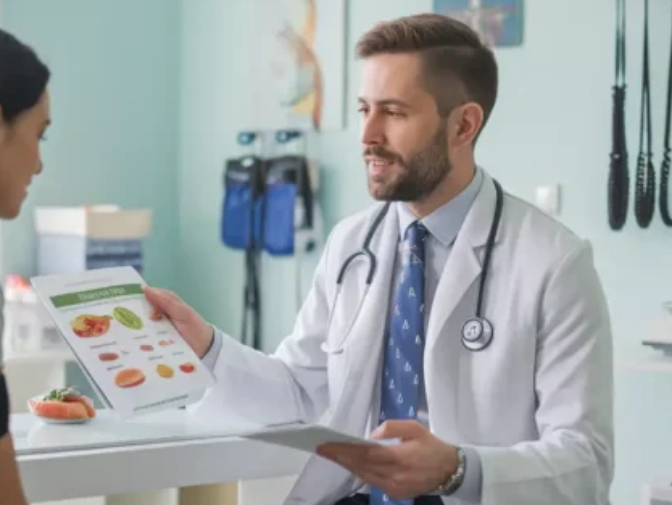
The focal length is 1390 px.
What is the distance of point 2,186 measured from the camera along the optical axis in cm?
154

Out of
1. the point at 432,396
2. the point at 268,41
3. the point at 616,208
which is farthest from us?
the point at 268,41

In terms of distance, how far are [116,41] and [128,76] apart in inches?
4.4

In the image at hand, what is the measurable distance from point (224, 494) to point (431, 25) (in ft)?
6.17

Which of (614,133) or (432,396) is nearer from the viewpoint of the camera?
(432,396)

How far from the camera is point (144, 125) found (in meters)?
4.29

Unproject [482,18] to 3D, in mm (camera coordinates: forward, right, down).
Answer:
(3544, 373, -594)

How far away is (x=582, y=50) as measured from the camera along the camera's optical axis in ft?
11.1

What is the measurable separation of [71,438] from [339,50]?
211 centimetres

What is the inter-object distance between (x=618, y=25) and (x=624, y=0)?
6cm

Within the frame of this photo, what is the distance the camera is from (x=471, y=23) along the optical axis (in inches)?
141

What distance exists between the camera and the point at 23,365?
363 centimetres

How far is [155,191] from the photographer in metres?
4.33

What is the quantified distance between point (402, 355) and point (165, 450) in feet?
1.26

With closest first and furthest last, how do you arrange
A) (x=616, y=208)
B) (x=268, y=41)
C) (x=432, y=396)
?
1. (x=432, y=396)
2. (x=616, y=208)
3. (x=268, y=41)

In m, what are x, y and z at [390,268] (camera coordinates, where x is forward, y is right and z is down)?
(2.19, 0.09, 0.03)

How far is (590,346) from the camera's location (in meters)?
1.96

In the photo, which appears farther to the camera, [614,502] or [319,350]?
[614,502]

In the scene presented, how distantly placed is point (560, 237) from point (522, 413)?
26cm

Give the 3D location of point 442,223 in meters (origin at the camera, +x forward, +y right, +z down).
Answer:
(2.16, 0.17, -0.05)

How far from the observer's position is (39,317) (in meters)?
3.67

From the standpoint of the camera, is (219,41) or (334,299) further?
(219,41)

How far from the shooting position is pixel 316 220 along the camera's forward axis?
3.97m
